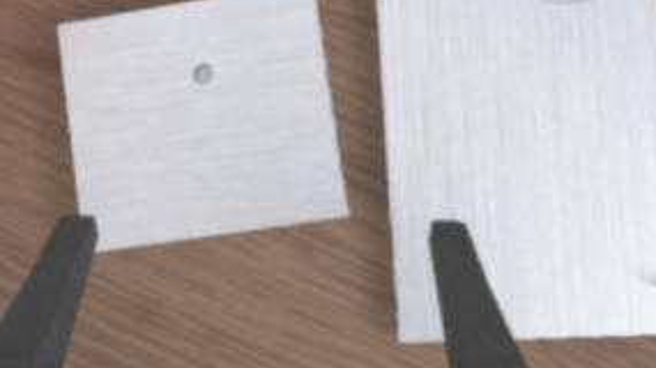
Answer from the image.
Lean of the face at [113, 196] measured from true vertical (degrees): 90
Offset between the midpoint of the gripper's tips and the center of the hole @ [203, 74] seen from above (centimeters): 5.6
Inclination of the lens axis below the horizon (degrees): 86
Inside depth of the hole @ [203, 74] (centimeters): 0.5
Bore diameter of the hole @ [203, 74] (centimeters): 0.7
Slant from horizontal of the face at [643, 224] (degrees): 0
